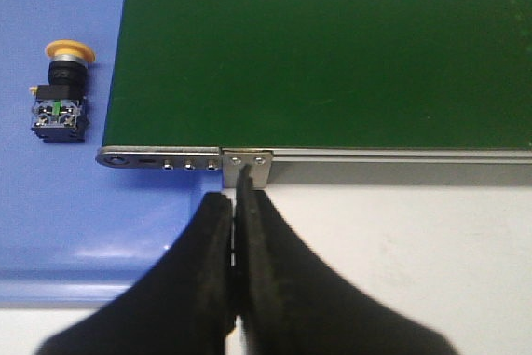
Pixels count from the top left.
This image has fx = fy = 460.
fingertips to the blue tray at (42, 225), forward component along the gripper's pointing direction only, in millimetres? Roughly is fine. 180 mm
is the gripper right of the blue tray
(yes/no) yes
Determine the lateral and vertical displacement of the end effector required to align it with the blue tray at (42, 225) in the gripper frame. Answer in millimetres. left: 131 mm, then down: 111 mm
